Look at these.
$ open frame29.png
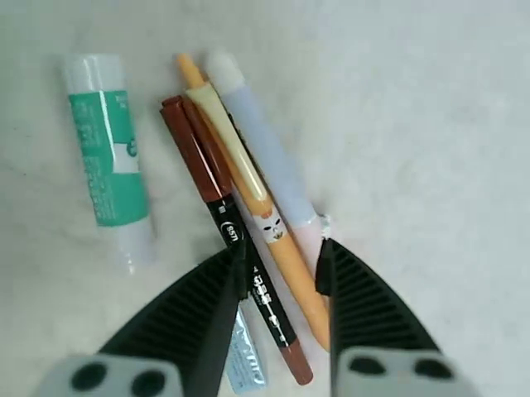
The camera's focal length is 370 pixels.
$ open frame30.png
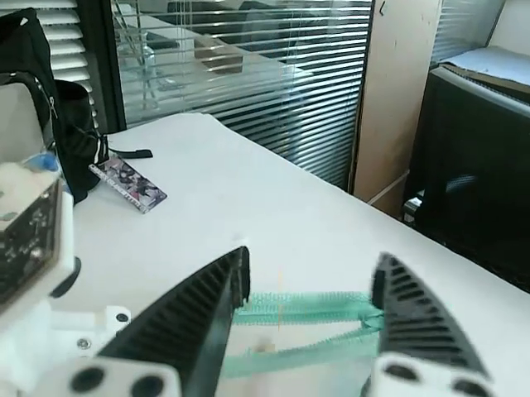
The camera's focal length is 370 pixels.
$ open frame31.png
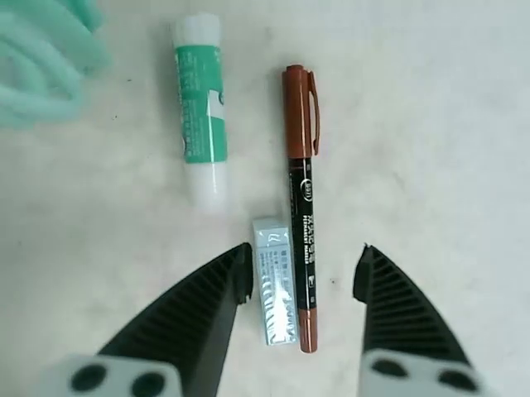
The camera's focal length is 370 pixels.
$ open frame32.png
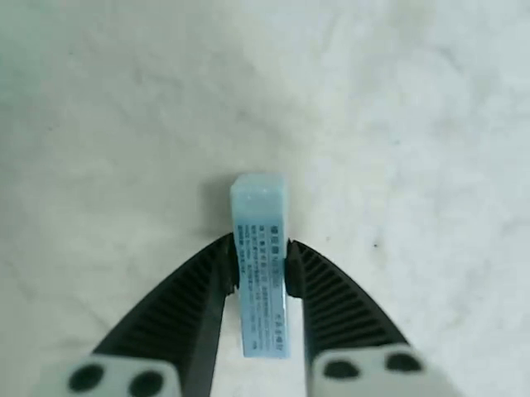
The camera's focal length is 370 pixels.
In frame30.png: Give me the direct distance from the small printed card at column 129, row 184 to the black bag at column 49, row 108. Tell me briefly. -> Just about 138 mm.
